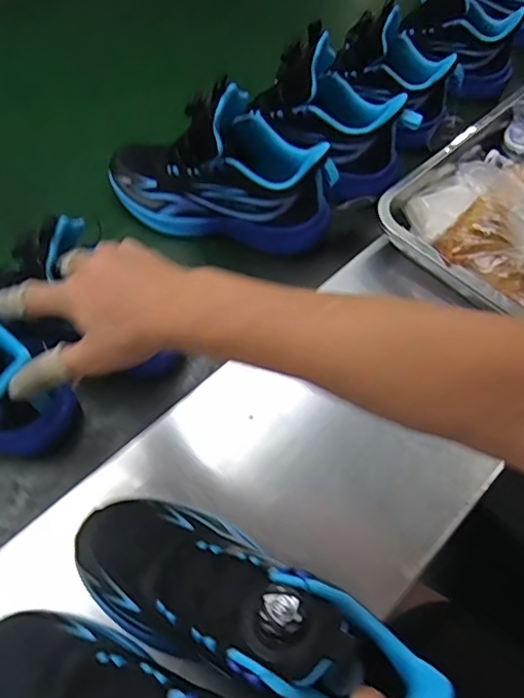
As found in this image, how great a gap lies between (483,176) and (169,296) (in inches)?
14.87

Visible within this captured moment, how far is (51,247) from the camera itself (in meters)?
0.445

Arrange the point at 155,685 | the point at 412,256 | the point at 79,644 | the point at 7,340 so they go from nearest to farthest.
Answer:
the point at 155,685, the point at 79,644, the point at 7,340, the point at 412,256

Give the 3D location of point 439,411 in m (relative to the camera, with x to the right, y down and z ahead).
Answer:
(0.091, 0.032, 0.297)

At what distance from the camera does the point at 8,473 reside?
49.2 cm

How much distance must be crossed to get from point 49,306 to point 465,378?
25.4 cm

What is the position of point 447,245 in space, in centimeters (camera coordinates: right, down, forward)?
(17.5, -9.8, 54.6)

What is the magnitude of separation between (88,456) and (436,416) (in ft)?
1.075

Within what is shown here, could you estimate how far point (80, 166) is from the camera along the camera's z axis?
70.8 centimetres

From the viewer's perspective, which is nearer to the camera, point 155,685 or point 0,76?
point 155,685

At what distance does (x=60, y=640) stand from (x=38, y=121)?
0.595m

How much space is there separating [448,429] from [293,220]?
367 millimetres

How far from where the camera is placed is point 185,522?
15.98 inches

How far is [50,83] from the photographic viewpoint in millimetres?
701

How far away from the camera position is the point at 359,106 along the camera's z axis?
2.080ft

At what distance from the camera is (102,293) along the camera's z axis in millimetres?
337

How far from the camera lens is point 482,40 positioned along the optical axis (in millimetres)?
712

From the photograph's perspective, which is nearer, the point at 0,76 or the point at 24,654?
the point at 24,654

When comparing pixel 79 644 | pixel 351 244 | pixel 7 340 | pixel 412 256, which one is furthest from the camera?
pixel 351 244

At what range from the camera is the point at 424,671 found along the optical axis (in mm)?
313

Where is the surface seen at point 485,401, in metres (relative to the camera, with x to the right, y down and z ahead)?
(0.109, 0.025, 0.283)

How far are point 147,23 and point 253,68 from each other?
17.7 cm

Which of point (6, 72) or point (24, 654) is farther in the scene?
point (6, 72)
